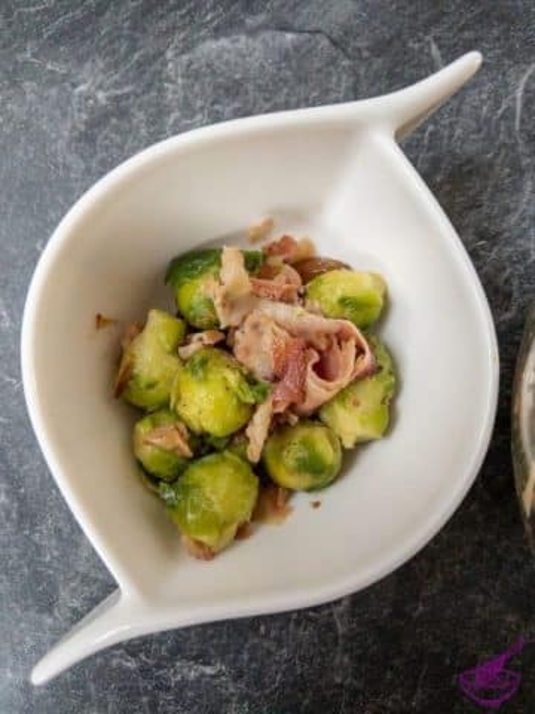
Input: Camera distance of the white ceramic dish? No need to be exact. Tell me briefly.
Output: The white ceramic dish sits about 18 inches away.
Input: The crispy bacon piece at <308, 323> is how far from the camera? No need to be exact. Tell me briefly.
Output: Close to 17 inches.
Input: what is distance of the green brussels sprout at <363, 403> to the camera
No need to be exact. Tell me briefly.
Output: 17 inches, roughly.
